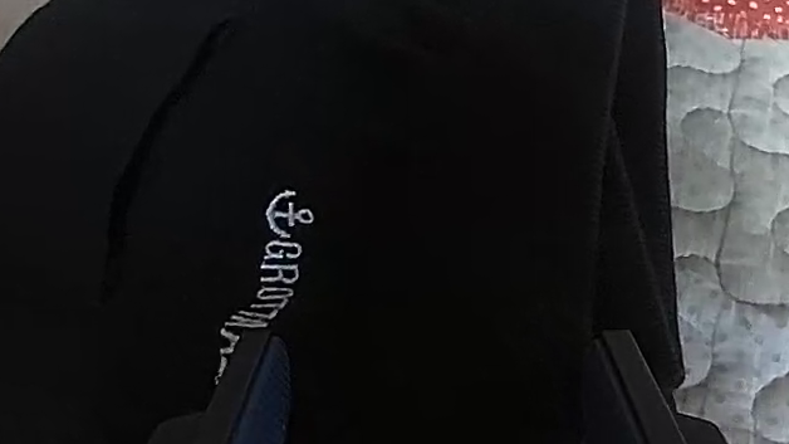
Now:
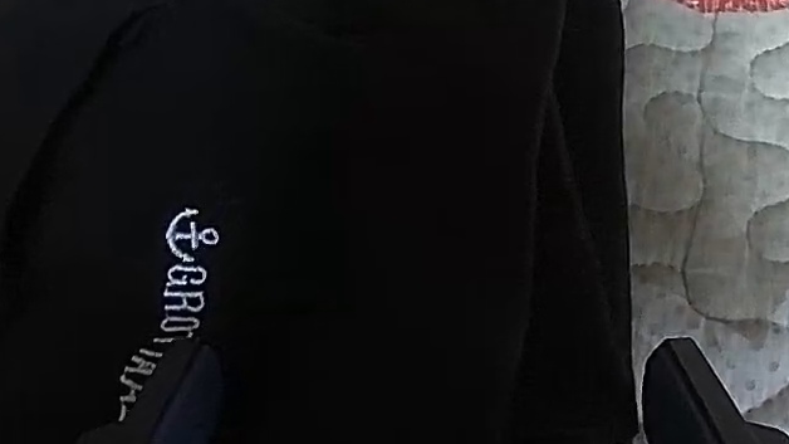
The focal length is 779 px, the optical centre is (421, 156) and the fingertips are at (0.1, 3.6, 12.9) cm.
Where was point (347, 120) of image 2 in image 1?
[437, 120]
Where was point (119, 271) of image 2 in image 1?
[228, 248]
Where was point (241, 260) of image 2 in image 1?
[331, 242]
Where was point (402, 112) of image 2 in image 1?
[487, 115]
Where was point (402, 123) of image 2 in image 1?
[487, 125]
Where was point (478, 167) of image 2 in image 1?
[554, 164]
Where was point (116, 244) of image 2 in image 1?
[224, 224]
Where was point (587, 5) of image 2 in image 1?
[639, 32]
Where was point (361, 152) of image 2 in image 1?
[451, 149]
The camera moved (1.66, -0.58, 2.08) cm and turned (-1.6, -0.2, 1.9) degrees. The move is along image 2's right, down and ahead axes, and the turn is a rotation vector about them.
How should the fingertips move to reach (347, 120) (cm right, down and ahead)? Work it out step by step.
In image 1: (437, 120)
Lens distortion: small
Corrected for the turn = (437, 120) rotated by (1.6, 0.2, -1.9) degrees = (438, 98)
Shift in x = 438 − 347 = 91 px
Pixels from centre = 438 − 421 = 17 px
Depth = (focal length × move right − pixels from centre × move ahead) ÷ shift = (779 × 1.66 − 17 × 2.08) ÷ 91 = (1293.14 − 35.36) ÷ 91 = 1257.78 ÷ 91 = 13.8 cm
Right of the camera = (x − centre x) × depth ÷ focal length = (347 − 421) × 13.8 ÷ 779 = -1.3 cm
Down from the camera = (y − centre y) × depth ÷ focal length = (120 − 156) × 13.8 ÷ 779 = -0.6 cm
From the fingertips = (right, down, depth) − fingertips = (-1.3, -0.6, 13.8) − (0.1, 3.6, 12.9) = (-1.4, -4.2, 0.9) cm
Is that point where the fingertips would close? no
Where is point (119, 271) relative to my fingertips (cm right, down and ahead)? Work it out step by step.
In image 1: (228, 248)
Lens distortion: too large to triangulate
Depth ≈ 13.4 cm
Right of the camera ≈ -5.5 cm
Down from the camera ≈ 2.1 cm
From the fingertips = (right, down, depth) − fingertips = (-5.5, 2.1, 13.4) − (0.1, 3.6, 12.9) = (-5.6, -1.5, 0.5) cm
Is that point where the fingertips would close? no
